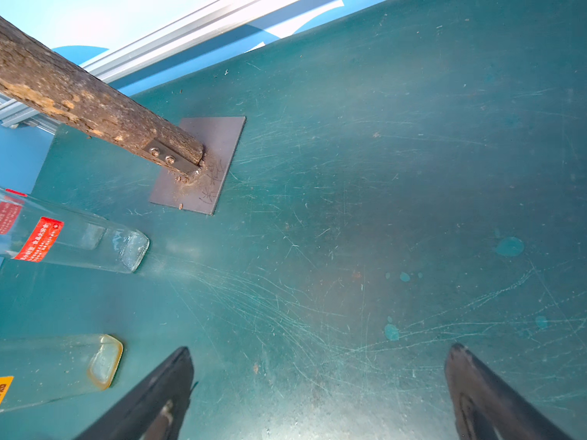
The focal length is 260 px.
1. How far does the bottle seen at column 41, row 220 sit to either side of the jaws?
Just about 0.297 metres left.
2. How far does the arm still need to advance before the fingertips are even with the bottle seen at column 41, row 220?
Roughly 0.186 metres.
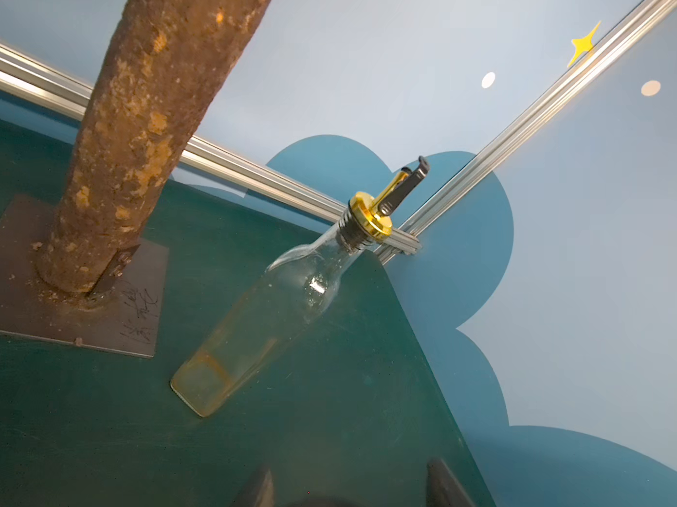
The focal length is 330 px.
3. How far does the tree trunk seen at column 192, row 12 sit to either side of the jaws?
Just about 0.078 metres left.
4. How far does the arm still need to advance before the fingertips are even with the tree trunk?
Roughly 0.138 metres.
